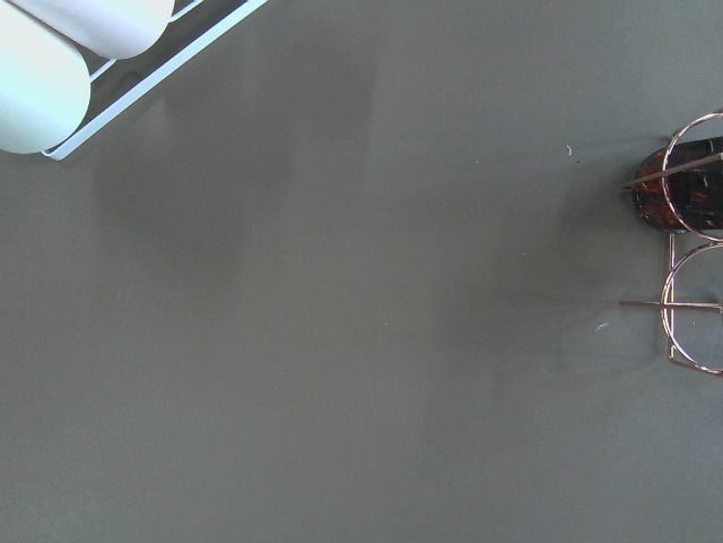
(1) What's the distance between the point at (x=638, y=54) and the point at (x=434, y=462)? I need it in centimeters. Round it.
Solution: It comes to 35 cm.
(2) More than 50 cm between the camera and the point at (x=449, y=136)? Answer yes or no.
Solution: no
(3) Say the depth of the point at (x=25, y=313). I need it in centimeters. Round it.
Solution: Roughly 38 cm.
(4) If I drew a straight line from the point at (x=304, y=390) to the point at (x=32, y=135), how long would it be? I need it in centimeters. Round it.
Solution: Close to 24 cm.
